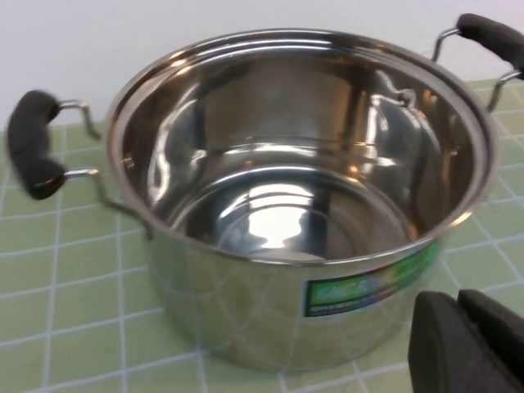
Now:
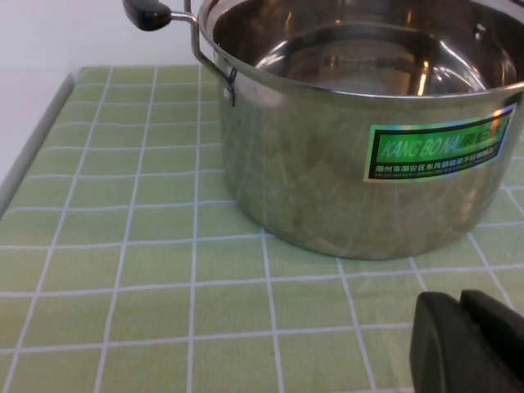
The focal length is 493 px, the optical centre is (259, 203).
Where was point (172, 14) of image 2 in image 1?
[68, 173]
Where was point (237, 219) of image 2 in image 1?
[170, 334]
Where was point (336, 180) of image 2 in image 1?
[271, 319]
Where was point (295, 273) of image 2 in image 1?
out of view
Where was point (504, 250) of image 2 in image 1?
hidden
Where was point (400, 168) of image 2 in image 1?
[335, 305]
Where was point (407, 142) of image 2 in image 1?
[340, 286]
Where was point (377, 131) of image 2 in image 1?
[308, 281]
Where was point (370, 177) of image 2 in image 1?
[305, 316]
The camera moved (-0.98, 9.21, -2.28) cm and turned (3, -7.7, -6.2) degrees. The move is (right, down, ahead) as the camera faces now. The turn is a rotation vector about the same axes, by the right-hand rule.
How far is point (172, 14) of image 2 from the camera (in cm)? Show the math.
Same point in image 1: (68, 173)
Lens distortion: small
Corrected for the turn = (68, 173) rotated by (-3, 7.7, 6.2) degrees = (144, 183)
Parallax in y = 183 - 14 = 169 px
Pixels from centre = 183 - 203 = -20 px
Depth = (focal length * move down - pixels from centre * move ahead) / parallax = (493 * 9.21 - (-20) * (-2.28)) / 169 = (4540.53 - 45.6) / 169 = 4494.93 / 169 = 26.6 cm
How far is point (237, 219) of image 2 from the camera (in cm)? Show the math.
Same point in image 1: (170, 334)
Lens distortion: small
Corrected for the turn = (170, 334) rotated by (-3, 7.7, 6.2) degrees = (221, 353)
Parallax in y = 353 - 219 = 134 px
Pixels from centre = 353 - 203 = 150 px
Depth = (focal length * move down - pixels from centre * move ahead) / parallax = (493 * 9.21 - 150 * (-2.28)) / 134 = (4540.53 - (-342)) / 134 = 4882.53 / 134 = 36.4 cm
